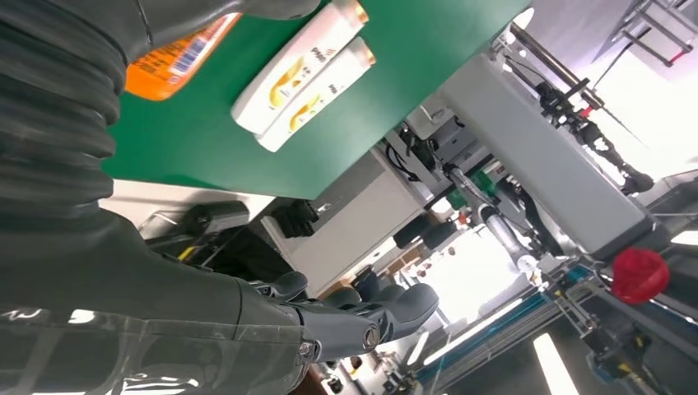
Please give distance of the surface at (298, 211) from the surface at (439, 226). around 113 cm
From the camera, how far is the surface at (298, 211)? around 291 cm
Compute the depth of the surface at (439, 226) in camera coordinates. around 269 cm
